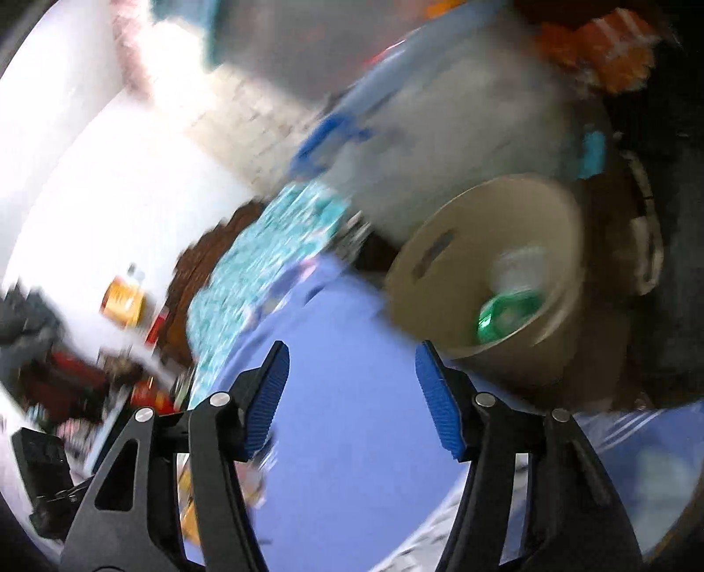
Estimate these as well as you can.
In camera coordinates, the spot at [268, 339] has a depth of 0.51 m.
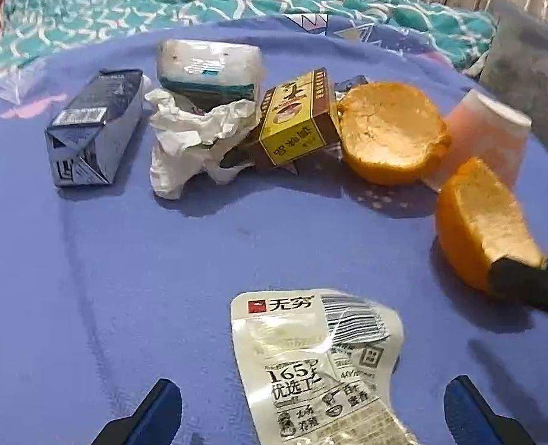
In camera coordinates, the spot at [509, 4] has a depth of 0.49 m.
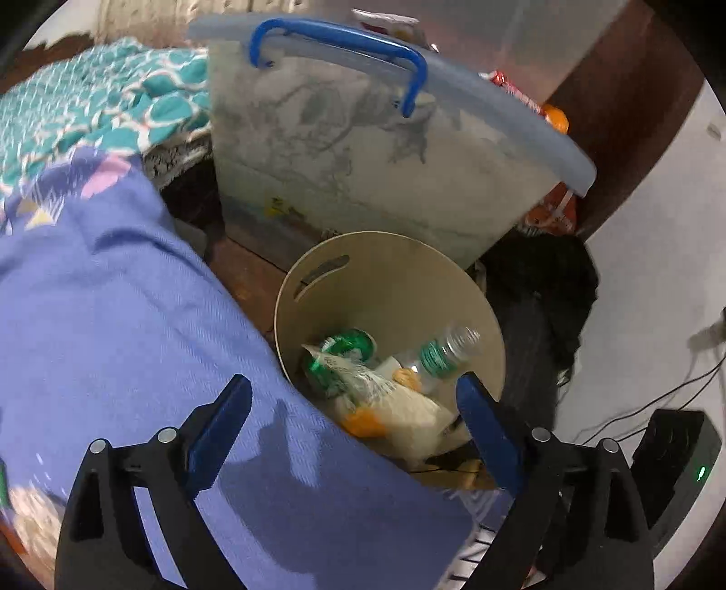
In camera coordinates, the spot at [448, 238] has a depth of 0.27 m.
